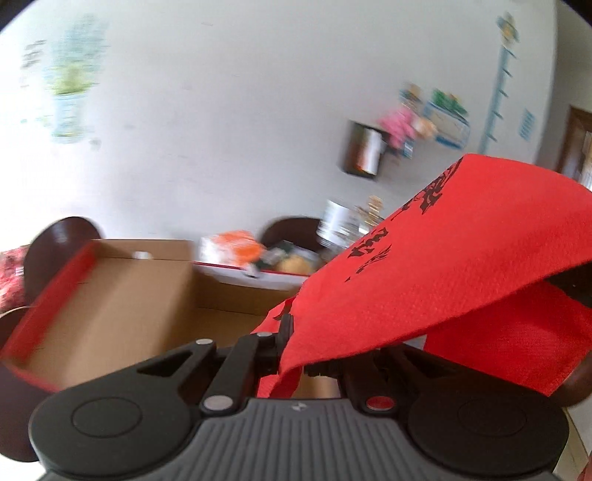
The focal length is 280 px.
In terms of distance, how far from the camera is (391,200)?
3.116 ft

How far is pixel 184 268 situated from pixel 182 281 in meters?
0.037

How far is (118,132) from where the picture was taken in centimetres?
69.3

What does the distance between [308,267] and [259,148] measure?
411mm

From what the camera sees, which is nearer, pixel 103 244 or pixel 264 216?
pixel 103 244

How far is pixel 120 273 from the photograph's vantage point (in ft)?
1.443

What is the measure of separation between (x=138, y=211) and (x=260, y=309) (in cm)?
60.1

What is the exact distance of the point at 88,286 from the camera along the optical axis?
1.310 ft

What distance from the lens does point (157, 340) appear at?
344mm

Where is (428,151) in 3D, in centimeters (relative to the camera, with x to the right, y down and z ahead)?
(46.8, -37.7, 86.8)

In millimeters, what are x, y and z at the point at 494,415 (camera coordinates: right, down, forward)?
(50, 41, 48)

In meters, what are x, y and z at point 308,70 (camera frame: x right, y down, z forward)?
(0.030, -0.554, 0.693)

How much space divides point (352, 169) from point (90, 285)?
77.8cm

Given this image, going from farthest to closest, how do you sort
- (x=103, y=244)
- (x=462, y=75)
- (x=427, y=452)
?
(x=462, y=75) → (x=103, y=244) → (x=427, y=452)

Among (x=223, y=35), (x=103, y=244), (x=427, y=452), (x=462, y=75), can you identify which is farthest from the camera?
(x=462, y=75)

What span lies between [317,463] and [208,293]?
544mm

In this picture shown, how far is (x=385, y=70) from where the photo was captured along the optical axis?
27.85 inches

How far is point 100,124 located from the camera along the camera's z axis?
66.2 centimetres

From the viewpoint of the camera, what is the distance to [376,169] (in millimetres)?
819

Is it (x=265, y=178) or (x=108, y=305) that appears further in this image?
(x=265, y=178)

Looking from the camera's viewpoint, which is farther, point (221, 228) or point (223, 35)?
point (221, 228)

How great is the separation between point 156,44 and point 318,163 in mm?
665

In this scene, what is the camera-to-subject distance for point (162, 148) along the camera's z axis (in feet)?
2.468
